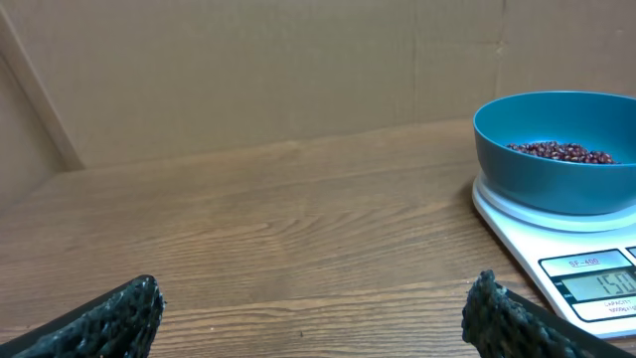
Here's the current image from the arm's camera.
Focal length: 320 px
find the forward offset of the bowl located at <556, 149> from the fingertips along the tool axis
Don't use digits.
ten inches

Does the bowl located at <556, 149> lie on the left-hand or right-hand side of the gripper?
right

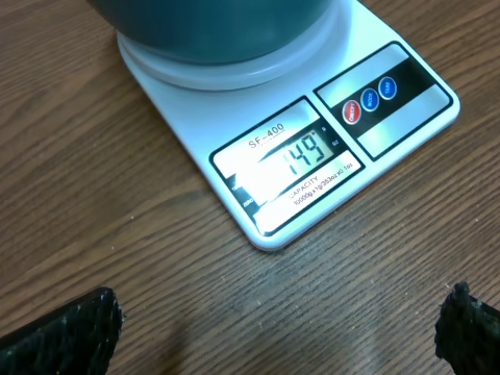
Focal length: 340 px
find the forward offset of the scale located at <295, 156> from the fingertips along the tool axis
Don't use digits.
four inches

